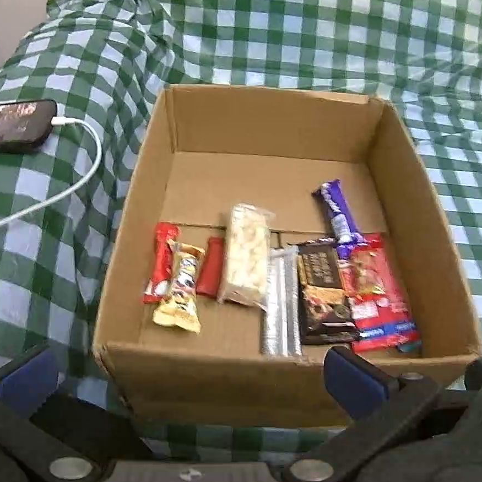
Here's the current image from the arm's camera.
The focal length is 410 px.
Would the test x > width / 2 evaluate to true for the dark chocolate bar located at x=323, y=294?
Yes

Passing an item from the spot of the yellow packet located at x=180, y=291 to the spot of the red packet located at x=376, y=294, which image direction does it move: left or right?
Right

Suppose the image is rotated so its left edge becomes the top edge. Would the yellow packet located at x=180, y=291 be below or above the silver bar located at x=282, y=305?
Above

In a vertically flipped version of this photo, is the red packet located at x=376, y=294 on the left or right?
Right

